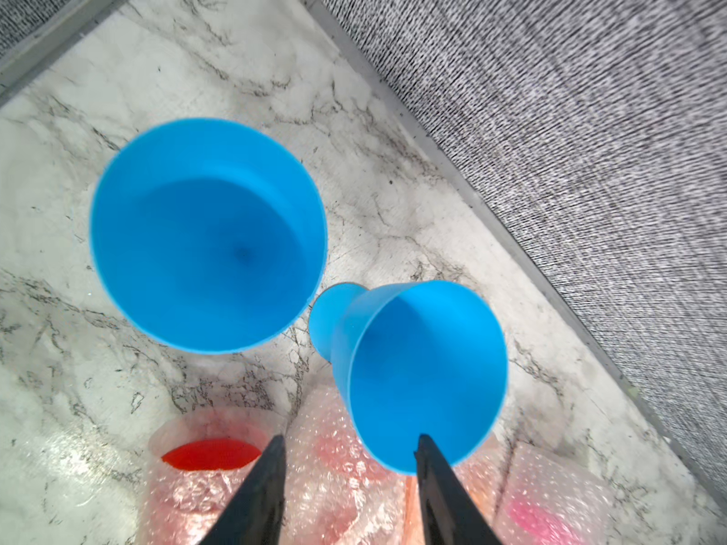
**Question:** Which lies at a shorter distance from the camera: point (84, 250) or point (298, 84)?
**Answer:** point (84, 250)

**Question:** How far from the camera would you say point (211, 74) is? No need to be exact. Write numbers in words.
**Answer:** two hundred sixty-one millimetres

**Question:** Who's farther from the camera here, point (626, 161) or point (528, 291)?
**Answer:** point (528, 291)

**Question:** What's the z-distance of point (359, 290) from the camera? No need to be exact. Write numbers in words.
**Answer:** three hundred millimetres

